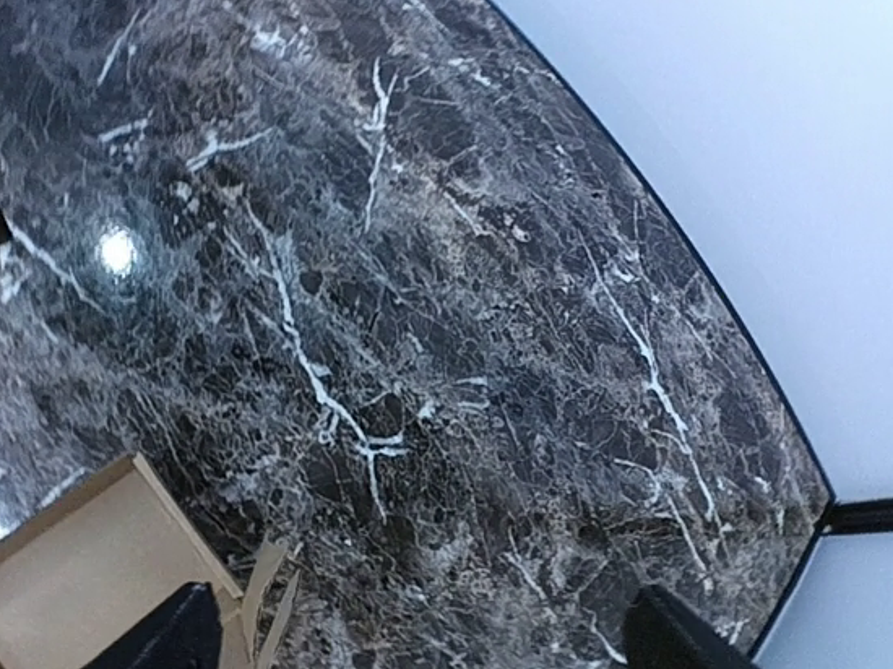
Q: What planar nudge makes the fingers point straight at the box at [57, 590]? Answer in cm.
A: 21.4 cm left; 15.4 cm down
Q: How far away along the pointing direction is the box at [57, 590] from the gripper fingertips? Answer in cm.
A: 10.3 cm
